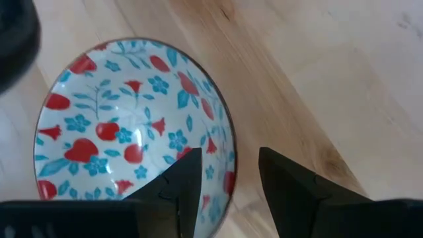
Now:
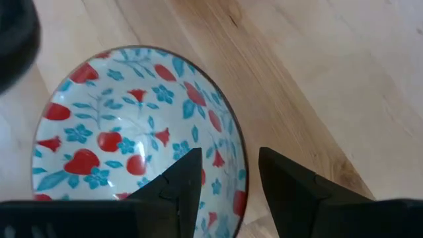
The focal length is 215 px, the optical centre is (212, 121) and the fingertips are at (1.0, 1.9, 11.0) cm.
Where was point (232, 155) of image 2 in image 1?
[223, 140]
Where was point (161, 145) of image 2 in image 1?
[157, 134]
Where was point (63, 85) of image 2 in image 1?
[62, 76]
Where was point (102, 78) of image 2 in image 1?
[100, 69]
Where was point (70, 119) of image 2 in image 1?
[70, 109]
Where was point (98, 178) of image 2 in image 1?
[97, 166]
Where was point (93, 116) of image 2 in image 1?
[91, 106]
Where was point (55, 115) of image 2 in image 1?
[55, 105]
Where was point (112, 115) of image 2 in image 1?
[109, 105]
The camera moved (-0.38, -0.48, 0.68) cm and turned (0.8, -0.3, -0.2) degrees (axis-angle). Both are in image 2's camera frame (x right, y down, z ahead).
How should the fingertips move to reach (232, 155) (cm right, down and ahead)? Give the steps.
In image 1: (223, 140)
Lens distortion: small
Without the rotation = (223, 140) rotated by (-0.8, 0.3, 0.2) degrees = (224, 143)
Parallax in y = 143 - 155 = -12 px
Pixels from centre = 143 - 121 = 22 px
Depth = (focal length * move down - pixels from centre * move ahead) / parallax = (215 * (-0.48) - 22 * 0.68) / (-12) = (-103.2 - 14.96) / (-12) = -118.16 / (-12) = 9.8 cm
Right of the camera = (x - centre x) * depth / focal length = (232 - 212) * 9.8 / 215 = 0.9 cm
Down from the camera = (y - centre y) * depth / focal length = (155 - 121) * 9.8 / 215 = 1.5 cm
From the fingertips = (right, down, depth) - fingertips = (0.9, 1.5, 9.8) - (1.0, 1.9, 11.0) = (-0.1, -0.4, -1.2) cm
Would closing now pinch that exact spot? yes
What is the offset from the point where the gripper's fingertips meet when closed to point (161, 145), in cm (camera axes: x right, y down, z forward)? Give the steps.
In image 1: (157, 134)
Lens distortion: small
Without the rotation = (157, 134) rotated by (-0.8, 0.3, 0.2) degrees = (158, 137)
Parallax in y = 137 - 145 = -8 px, too small to triangulate
Estimated depth ~ 14.9 cm
Right of the camera = (x - centre x) * depth / focal length = (161 - 212) * 14.9 / 215 = -3.5 cm
Down from the camera = (y - centre y) * depth / focal length = (145 - 121) * 14.9 / 215 = 1.7 cm
From the fingertips = (right, down, depth) - fingertips = (-3.5, 1.7, 14.9) - (1.0, 1.9, 11.0) = (-4.5, -0.2, 3.9) cm
Would closing now pinch that exact spot? no
